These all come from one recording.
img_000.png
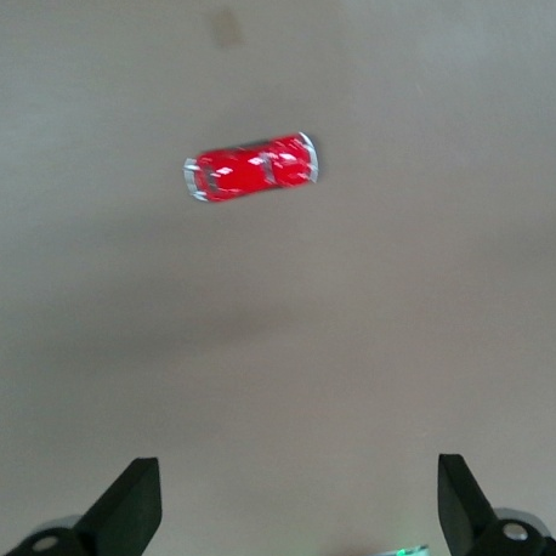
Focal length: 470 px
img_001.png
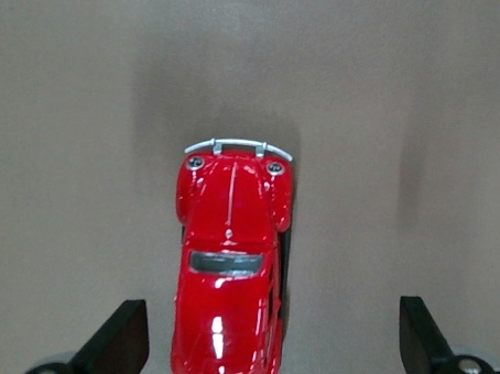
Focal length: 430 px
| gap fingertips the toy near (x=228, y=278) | 0.025m |
